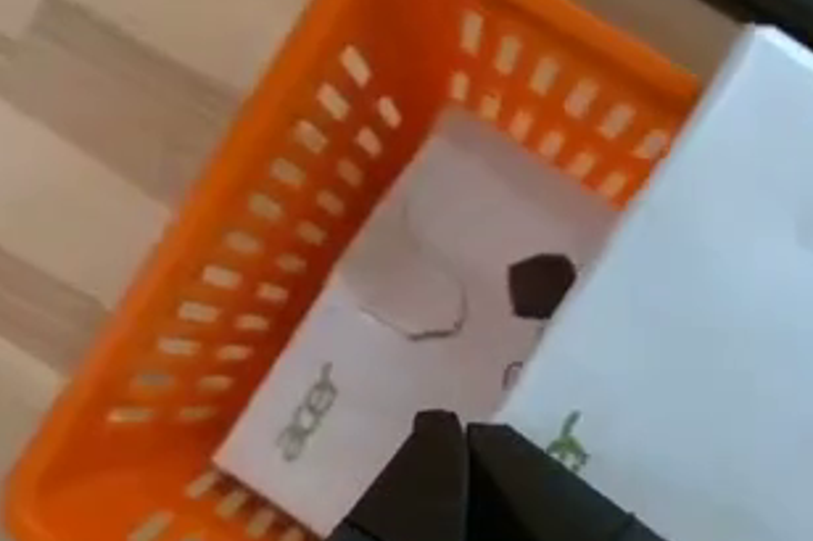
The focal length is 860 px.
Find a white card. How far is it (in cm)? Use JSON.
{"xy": [373, 391], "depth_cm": 18.4}
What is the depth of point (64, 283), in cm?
19.0
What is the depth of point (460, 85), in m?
0.171
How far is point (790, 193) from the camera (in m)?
0.110
